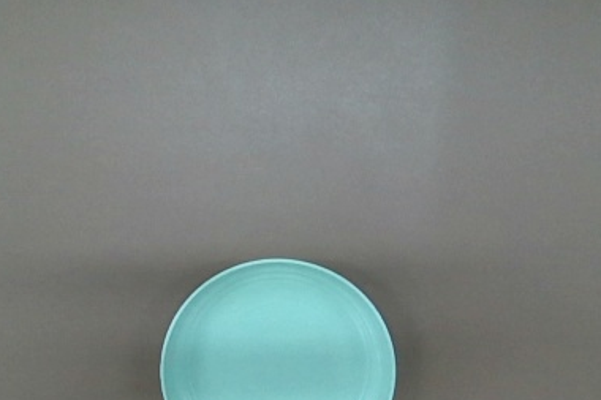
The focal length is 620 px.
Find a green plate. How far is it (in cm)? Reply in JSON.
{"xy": [277, 373], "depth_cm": 53.6}
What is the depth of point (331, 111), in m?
0.512
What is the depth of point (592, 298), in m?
0.528
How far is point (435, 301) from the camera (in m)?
0.531
